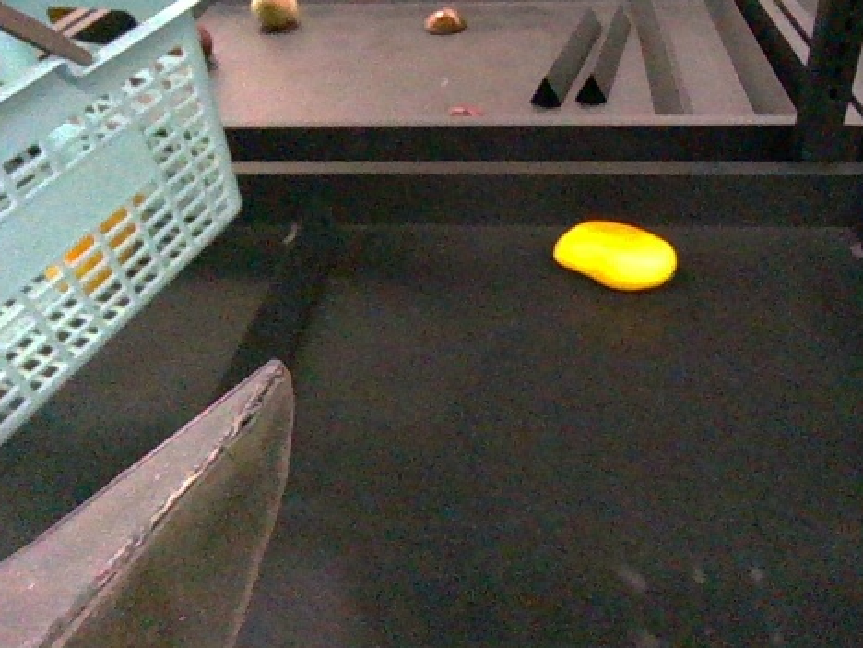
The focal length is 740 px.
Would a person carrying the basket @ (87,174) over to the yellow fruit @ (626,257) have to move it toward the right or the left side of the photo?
right
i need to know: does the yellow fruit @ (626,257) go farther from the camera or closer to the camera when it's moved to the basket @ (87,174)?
closer
